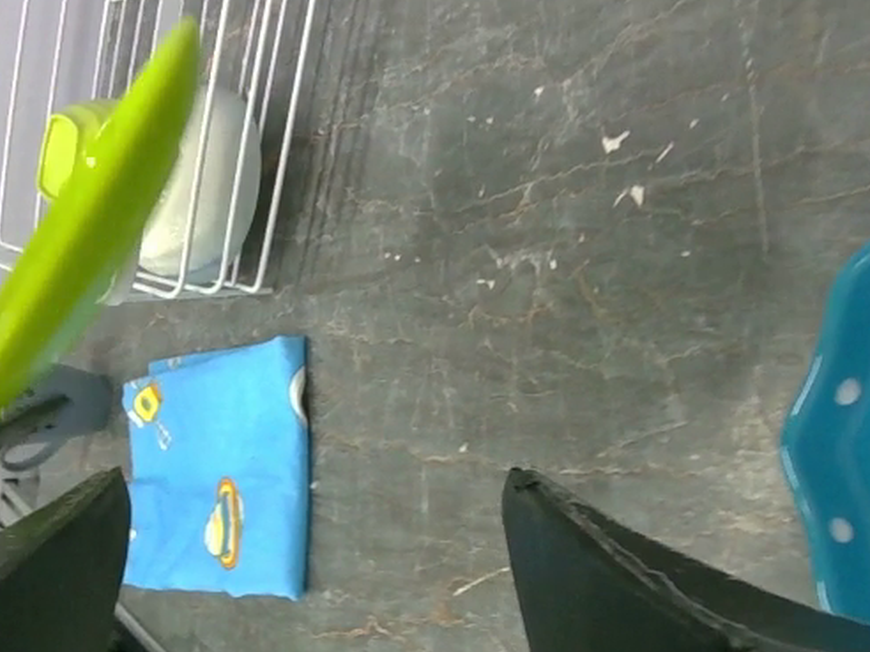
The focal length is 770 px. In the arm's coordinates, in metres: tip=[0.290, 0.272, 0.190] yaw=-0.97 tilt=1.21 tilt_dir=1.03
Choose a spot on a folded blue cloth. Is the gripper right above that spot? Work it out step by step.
Folded blue cloth: pixel (225, 469)
Going straight down, the gripper lands at: (695, 492)
Gap right in the picture ≈ -0.274 m
Gap up in the picture ≈ 0.016 m
Picture right, in the arm's axes = (cos(yaw), sin(yaw)) = (cos(-0.97), sin(-0.97)) = (0.565, -0.825)
Picture up, in the arm's axes = (-sin(yaw), cos(yaw)) = (0.825, 0.565)
Move = gap right × picture right + gap up × picture up = -0.274 × (0.565, -0.825) + 0.016 × (0.825, 0.565) = (-0.142, 0.235) m
Goal = tip + move = (0.290, 0.272) + (-0.142, 0.235) = (0.148, 0.507) m
Distance to move = √((-0.142)² + 0.235²) = 0.275 m
Lined up (within 0.02 m)? 0.275 ≥ 0.02, so no
